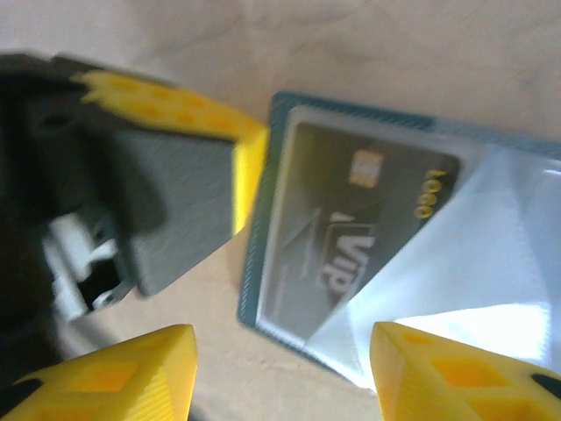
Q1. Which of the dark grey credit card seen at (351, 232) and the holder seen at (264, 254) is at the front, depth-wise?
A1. dark grey credit card

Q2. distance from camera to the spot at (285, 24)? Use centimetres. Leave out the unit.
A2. 12.3

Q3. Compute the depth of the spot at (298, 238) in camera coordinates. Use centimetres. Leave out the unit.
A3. 14.0

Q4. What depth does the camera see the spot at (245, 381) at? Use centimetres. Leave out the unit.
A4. 17.5

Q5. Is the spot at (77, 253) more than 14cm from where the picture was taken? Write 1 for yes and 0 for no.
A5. 0

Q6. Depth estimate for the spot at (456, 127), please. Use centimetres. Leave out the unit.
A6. 10.5

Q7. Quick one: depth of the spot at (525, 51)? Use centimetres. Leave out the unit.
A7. 9.3

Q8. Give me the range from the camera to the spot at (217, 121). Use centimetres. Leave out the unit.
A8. 10.9

